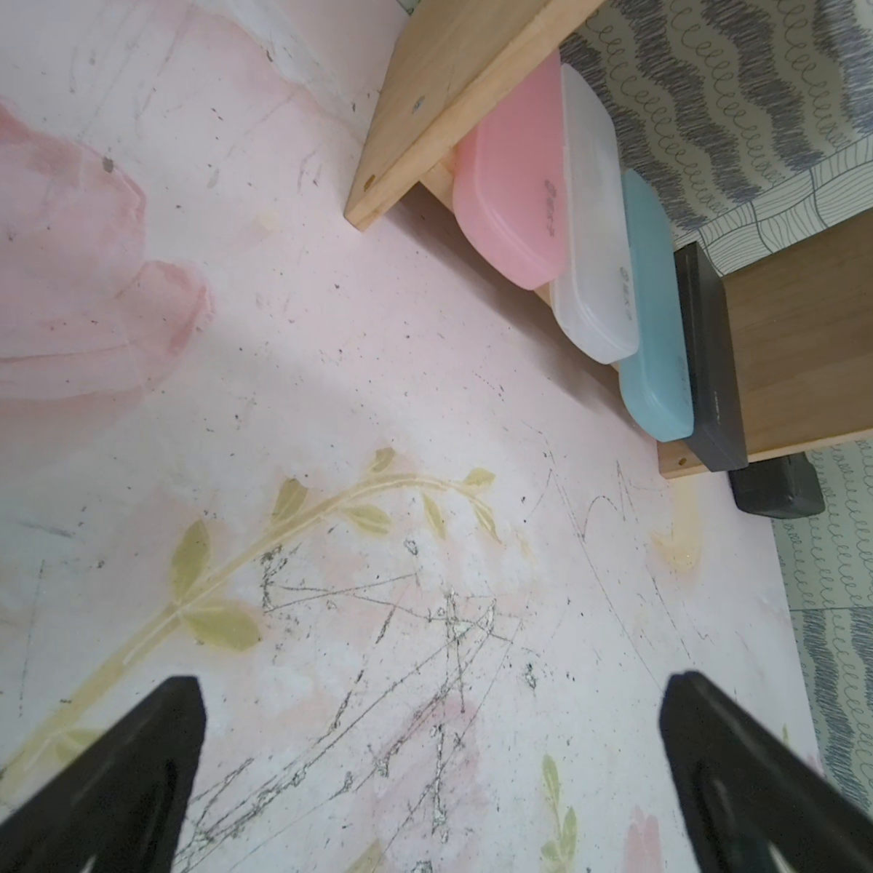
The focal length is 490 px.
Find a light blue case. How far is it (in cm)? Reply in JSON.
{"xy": [658, 401], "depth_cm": 31.7}
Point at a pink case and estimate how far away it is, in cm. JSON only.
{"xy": [508, 183], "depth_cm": 24.9}
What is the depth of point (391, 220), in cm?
31.1
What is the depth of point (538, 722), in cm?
28.3
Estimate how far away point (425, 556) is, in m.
0.259
